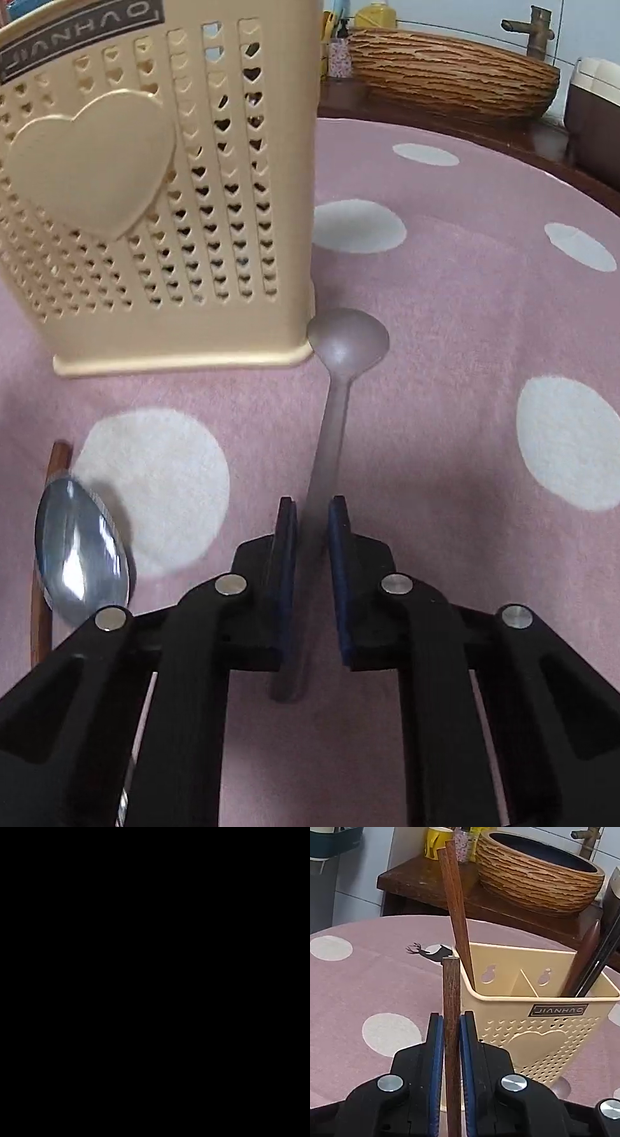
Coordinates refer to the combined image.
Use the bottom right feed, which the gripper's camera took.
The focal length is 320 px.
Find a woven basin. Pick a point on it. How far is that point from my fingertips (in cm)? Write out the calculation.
Where the fingertips would meet: pixel (451, 1023), depth ~ 13.1 cm
Woven basin: pixel (540, 873), depth ~ 73.0 cm
Ahead = object depth - fingertip depth = 73.0 - 13.1 = 59.9 cm
Right of the fingertips ~ 21.1 cm
Down from the fingertips ~ -19.6 cm
Straight-line distance = sqrt(ahead**2 + right**2 + down**2) = sqrt(59.9**2 + 21.1**2 + (-19.6)**2) = 66.5 cm
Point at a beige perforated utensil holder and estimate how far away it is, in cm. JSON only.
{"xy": [550, 1034], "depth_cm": 24.4}
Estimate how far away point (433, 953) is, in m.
0.53
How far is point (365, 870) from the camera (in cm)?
89.0
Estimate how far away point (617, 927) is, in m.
0.27
